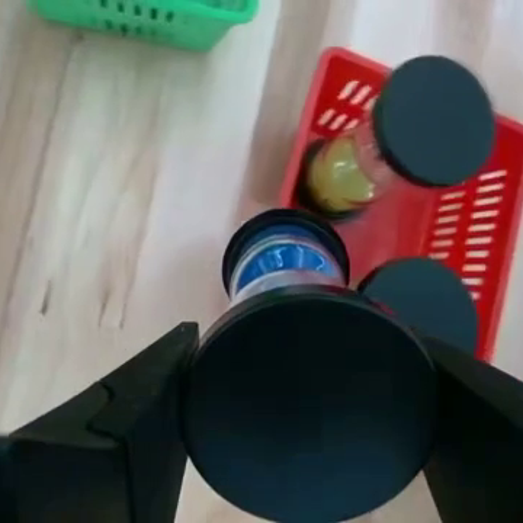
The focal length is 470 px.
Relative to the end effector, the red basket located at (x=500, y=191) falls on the right.
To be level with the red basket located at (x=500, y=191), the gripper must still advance 5 in.
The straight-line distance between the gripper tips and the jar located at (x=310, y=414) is 1 in.
